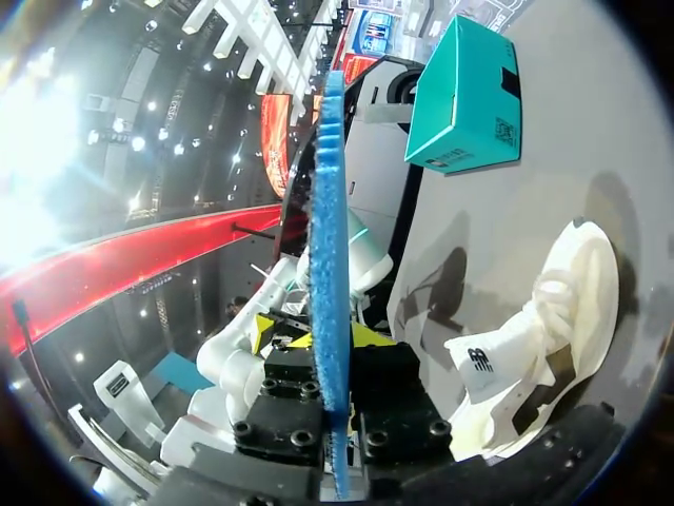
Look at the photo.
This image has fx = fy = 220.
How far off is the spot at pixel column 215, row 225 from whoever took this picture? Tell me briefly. The spot at pixel column 215, row 225 appears at a camera distance of 475.7 centimeters.
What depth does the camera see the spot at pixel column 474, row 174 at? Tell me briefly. The z-distance from the camera to the spot at pixel column 474, row 174 is 43.9 centimeters.
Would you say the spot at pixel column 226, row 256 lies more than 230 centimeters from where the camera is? yes
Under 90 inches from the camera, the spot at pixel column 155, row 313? no
